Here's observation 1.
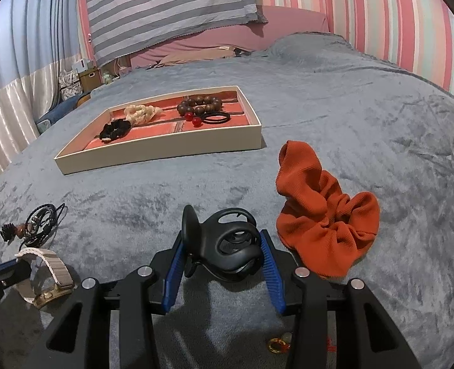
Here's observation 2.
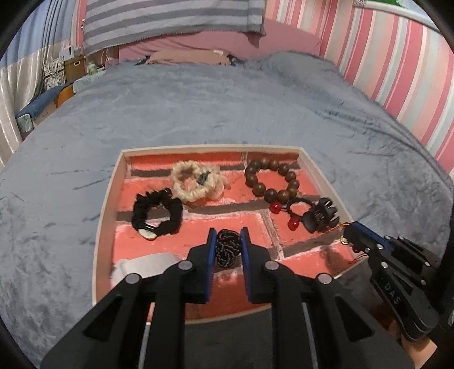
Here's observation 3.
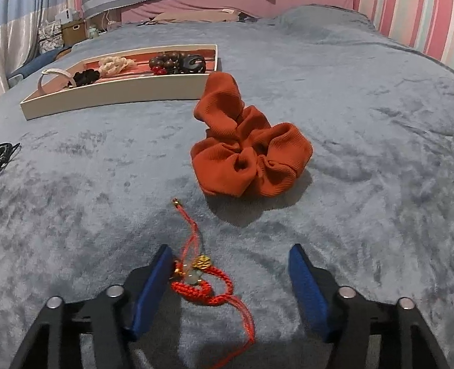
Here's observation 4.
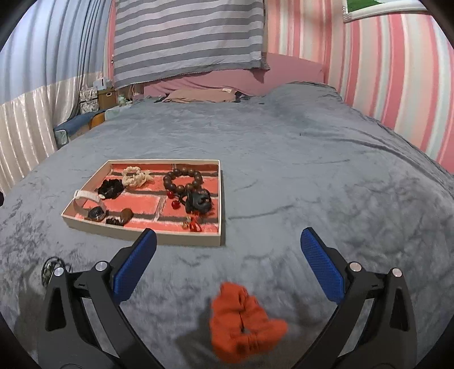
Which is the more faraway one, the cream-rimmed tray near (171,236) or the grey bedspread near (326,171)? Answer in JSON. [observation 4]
{"answer": "grey bedspread"}
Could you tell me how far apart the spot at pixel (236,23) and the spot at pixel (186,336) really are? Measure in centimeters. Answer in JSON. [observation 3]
{"answer_cm": 144.7}
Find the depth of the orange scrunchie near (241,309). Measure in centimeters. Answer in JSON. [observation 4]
{"answer_cm": 14.4}
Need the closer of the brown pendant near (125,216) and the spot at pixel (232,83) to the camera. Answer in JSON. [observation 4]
{"answer": "brown pendant near (125,216)"}
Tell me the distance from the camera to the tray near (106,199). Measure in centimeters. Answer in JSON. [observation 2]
{"answer_cm": 17.3}
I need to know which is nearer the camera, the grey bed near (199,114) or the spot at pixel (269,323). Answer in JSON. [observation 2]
{"answer": "spot at pixel (269,323)"}
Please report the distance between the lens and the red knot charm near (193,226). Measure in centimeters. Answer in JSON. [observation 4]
{"answer_cm": 28.9}
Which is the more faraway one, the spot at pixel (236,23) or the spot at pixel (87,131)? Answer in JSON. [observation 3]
{"answer": "spot at pixel (236,23)"}
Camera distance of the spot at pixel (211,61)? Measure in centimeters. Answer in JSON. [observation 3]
{"answer_cm": 40.6}
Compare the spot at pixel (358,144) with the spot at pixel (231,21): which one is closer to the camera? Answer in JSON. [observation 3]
{"answer": "spot at pixel (358,144)"}
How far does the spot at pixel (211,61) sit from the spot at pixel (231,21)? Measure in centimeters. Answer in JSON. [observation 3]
{"answer_cm": 120.0}
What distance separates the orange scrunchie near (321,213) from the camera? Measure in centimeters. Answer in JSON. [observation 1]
{"answer_cm": 11.5}
